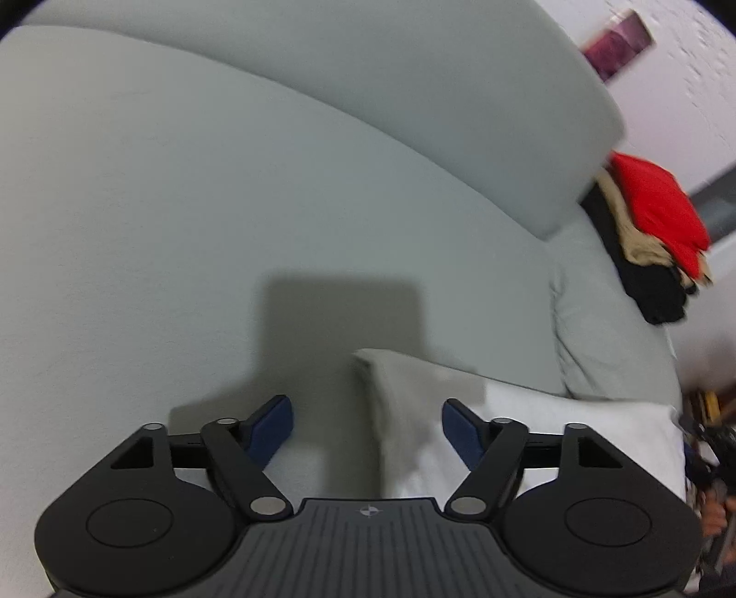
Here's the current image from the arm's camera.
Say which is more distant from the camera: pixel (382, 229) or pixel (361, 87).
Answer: The farther one is pixel (361, 87).
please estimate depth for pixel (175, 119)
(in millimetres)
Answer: Pixel (175, 119) sits about 145 mm away.
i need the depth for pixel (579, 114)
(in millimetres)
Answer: Around 301 mm.
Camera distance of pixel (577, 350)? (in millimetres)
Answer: The camera is 317 mm from pixel (577, 350).
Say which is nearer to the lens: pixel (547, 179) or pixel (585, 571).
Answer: Looks like pixel (585, 571).
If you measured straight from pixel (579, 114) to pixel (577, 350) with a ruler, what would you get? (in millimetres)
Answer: roughly 288 mm
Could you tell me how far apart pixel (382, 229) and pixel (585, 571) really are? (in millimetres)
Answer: Straight line: 204 mm.
